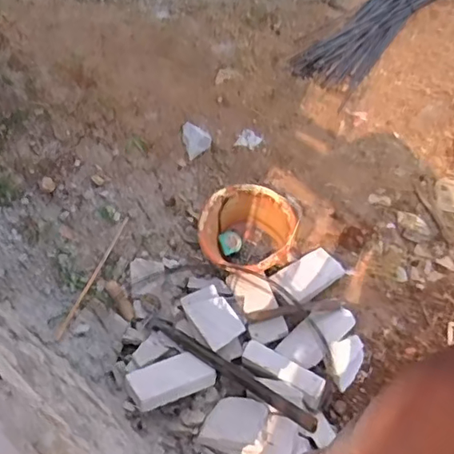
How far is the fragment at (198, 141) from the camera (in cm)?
172.9
